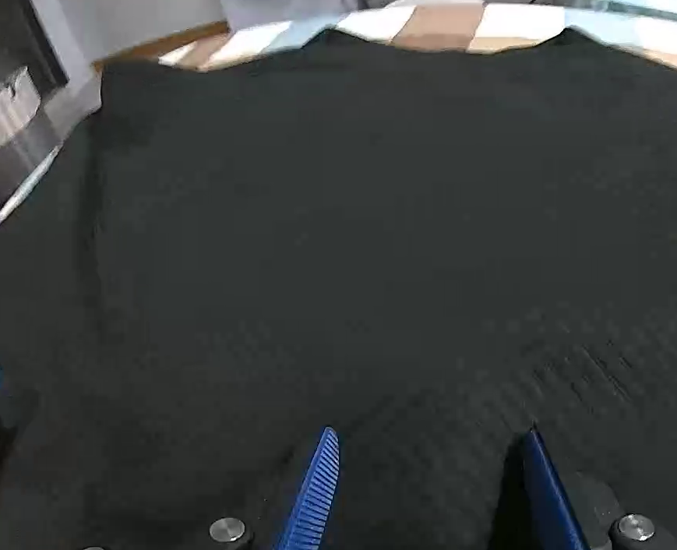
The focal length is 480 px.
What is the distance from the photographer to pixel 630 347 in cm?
12.3

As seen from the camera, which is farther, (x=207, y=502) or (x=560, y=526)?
(x=207, y=502)

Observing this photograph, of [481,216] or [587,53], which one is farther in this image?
[587,53]

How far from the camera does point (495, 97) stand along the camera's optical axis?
0.755 ft

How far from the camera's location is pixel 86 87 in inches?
107.08

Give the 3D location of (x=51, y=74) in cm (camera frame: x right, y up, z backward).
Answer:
(-200.1, 137.1, -260.7)

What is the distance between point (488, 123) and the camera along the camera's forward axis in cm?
21.5

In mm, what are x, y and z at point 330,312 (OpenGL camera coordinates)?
(-3, -13, -163)

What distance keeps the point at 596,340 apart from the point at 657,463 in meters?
0.043

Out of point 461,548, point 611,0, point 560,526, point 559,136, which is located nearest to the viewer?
point 560,526

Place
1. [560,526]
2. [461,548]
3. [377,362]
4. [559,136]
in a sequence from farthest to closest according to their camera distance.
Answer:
1. [559,136]
2. [377,362]
3. [461,548]
4. [560,526]

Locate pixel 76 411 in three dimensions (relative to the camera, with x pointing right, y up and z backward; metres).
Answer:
(-0.107, -0.050, -0.164)

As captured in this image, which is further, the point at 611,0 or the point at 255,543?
the point at 611,0

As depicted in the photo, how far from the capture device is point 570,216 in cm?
16.3

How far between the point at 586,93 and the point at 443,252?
13.7cm

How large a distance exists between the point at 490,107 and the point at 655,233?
112 millimetres

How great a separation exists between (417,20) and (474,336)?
0.334 metres

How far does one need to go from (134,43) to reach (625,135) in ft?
10.420

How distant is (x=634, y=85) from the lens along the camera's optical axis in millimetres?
213

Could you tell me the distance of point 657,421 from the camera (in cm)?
10.5

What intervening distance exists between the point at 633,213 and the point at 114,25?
326.6cm

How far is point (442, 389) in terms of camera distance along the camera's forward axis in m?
0.132

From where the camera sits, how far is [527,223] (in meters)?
0.167
